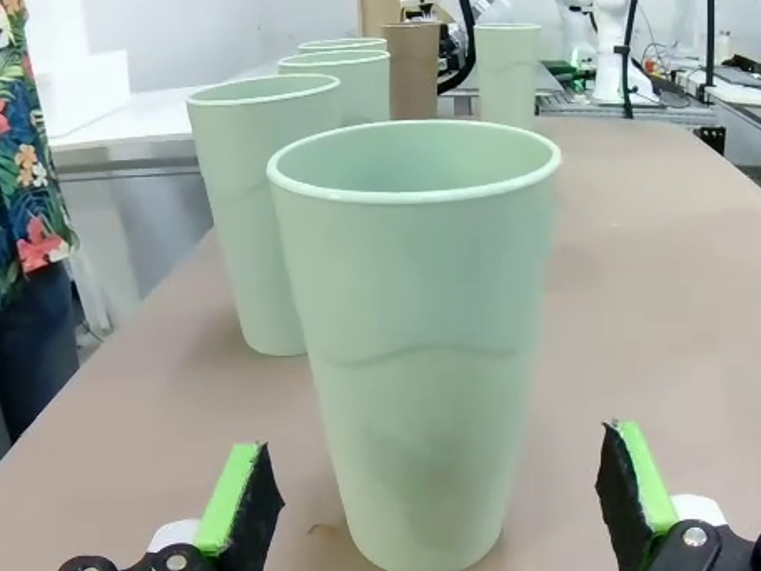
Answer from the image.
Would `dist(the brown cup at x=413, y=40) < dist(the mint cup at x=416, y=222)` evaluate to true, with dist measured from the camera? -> no
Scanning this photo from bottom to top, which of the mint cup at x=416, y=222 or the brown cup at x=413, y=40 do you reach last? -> the brown cup
